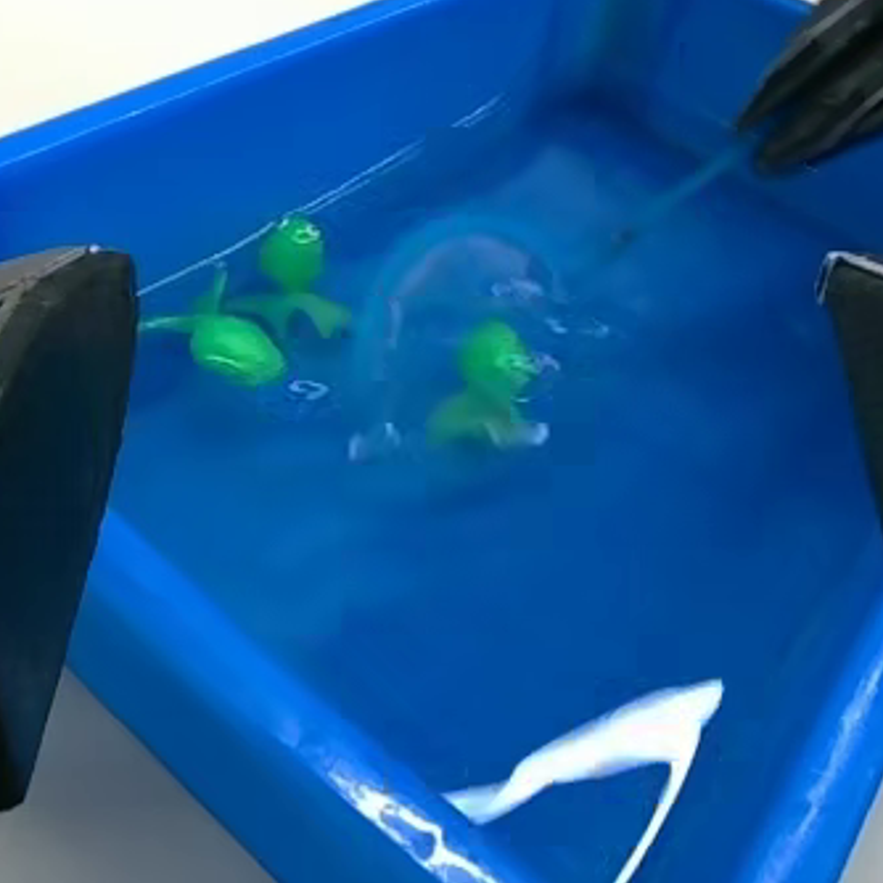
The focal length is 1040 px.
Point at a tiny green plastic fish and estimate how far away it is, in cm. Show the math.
Location: (294, 252)
Opposite edges: (278, 338), (324, 245)
Size in the image = √((324 - 278)² + (338 - 245)²) = 104 px
True size ≈ 2.8 cm
Depth = focal length × true size / size in the image = 1040 × 2.8 / 104 = 28.0 cm
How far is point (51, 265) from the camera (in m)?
0.082
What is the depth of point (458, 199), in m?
0.311
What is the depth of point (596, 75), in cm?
36.0
